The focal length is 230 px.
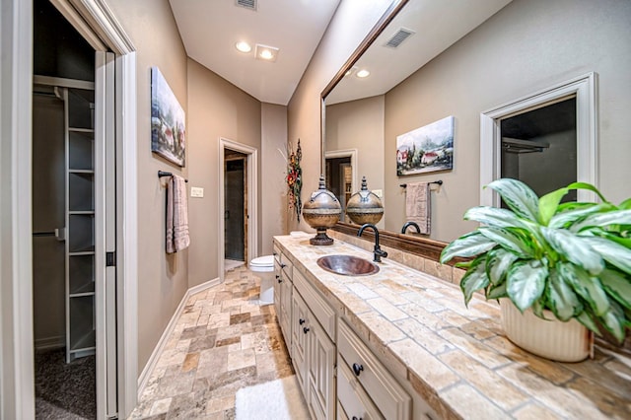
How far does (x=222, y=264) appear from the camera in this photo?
3254 mm

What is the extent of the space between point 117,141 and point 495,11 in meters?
1.80

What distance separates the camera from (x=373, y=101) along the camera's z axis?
5.18 feet

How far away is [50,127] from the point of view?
1.70m

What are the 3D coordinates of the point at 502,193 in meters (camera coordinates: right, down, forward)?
(0.48, -0.04, 0.58)

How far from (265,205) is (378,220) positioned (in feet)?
8.40

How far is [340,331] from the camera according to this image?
2.69 feet

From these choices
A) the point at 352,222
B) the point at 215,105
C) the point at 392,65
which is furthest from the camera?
the point at 215,105

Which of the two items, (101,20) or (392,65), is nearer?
(101,20)

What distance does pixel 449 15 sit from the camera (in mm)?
1026

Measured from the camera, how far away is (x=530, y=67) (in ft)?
2.41

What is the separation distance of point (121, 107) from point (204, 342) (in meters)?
1.78

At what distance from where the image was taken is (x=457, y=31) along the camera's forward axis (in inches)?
39.0

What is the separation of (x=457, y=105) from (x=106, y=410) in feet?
7.65

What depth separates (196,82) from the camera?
110 inches

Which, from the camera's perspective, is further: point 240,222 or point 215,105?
point 240,222

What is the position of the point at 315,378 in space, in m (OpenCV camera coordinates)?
(0.00, 0.80, 1.08)

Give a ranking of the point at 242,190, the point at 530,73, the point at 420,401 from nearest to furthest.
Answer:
the point at 420,401 < the point at 530,73 < the point at 242,190

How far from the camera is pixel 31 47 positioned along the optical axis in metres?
0.70

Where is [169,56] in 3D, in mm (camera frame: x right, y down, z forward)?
(-1292, -1352, 2002)

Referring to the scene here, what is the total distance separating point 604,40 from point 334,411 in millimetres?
1428

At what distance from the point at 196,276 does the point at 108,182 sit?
197 centimetres

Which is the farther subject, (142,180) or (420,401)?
(142,180)
